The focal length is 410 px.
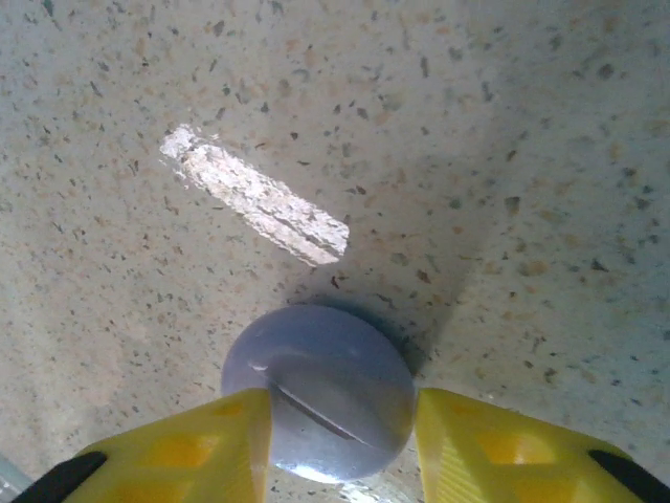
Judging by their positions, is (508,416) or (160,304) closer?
(508,416)

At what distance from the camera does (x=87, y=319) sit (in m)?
0.155

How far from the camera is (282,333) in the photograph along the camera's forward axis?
9.2 centimetres

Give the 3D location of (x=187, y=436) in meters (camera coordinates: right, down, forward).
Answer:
(-0.026, 0.031, 0.071)

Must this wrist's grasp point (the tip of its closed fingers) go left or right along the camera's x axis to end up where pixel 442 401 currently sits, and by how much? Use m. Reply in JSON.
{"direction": "right", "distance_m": 0.019}

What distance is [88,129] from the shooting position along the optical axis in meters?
0.114

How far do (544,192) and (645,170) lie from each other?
0.60 inches

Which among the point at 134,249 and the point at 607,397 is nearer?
the point at 607,397

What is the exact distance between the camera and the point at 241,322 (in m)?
0.122

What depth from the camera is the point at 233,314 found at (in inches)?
4.79

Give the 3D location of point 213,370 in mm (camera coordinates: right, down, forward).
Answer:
(-41, 38, 137)

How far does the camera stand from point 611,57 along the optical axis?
63 mm

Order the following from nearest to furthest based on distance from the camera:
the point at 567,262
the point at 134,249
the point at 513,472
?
the point at 513,472, the point at 567,262, the point at 134,249

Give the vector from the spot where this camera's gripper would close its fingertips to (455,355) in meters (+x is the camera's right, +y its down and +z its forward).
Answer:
(0.027, -0.011, 0.004)

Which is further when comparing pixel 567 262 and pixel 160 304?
pixel 160 304

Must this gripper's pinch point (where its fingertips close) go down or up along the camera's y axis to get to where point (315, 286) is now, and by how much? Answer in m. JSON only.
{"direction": "up", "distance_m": 0.027}

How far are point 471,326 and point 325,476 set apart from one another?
5.0cm

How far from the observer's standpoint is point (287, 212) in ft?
0.325

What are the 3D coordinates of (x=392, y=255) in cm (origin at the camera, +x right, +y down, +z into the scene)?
(1.3, 0.0, 9.3)

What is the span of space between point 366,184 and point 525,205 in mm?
32

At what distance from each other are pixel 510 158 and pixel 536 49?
0.018 meters

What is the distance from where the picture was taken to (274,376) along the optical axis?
0.091 meters

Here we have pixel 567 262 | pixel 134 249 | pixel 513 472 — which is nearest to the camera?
pixel 513 472

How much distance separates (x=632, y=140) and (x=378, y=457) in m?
0.079

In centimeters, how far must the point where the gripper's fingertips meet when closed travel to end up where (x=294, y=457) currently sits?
1.8

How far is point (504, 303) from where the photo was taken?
0.286 feet

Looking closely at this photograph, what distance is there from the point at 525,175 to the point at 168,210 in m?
0.091
